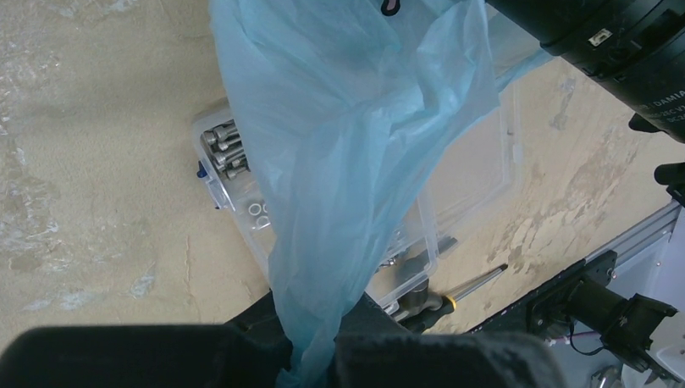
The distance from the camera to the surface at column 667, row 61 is 13.5 cm.
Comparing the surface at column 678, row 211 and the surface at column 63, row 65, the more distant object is the surface at column 678, row 211.
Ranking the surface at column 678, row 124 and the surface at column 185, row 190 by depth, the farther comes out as the surface at column 185, row 190.
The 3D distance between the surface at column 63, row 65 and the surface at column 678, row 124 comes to 28.7 cm.
